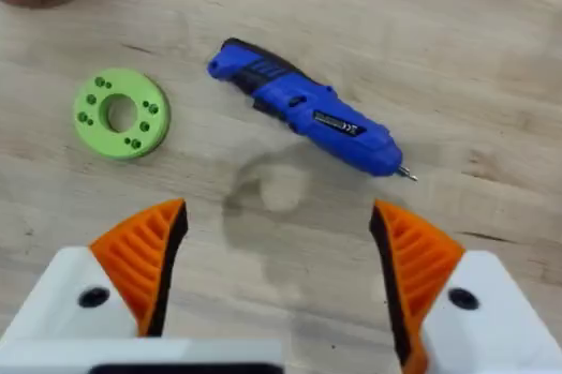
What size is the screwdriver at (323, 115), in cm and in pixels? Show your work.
True size: about 20.0 cm
Edges: (219, 52), (402, 164)
Size in pixels = sqrt((402 - 219)^2 + (164 - 52)^2) = 215 px
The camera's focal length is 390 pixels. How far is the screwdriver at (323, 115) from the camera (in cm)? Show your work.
Distance = focal length * true size / size in pixels = 390 * 20.0 / 215 = 36.3 cm
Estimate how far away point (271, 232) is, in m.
0.41
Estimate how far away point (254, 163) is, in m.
0.40
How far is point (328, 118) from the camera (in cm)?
35.9
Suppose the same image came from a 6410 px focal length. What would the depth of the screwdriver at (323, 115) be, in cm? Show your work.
Distance = focal length * true size / size in pixels = 6410 * 20.0 / 215 = 596.3 cm
